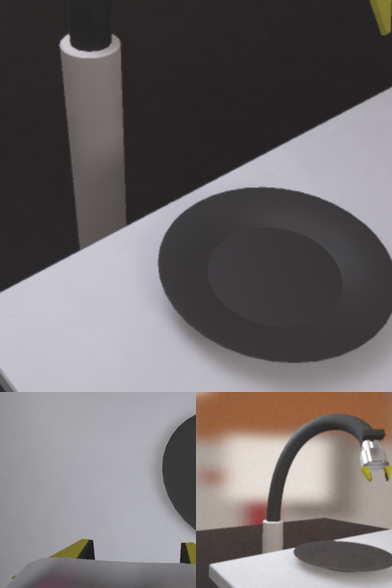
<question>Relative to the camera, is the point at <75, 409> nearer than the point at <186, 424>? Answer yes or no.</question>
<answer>No</answer>
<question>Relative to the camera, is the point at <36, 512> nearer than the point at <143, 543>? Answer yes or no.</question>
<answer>No</answer>
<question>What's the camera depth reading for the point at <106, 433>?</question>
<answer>40.1 centimetres</answer>
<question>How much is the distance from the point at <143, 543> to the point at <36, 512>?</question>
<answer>17.7 centimetres</answer>
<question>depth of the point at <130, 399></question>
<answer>41.9 centimetres</answer>
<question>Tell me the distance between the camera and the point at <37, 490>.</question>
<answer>39.5 centimetres</answer>
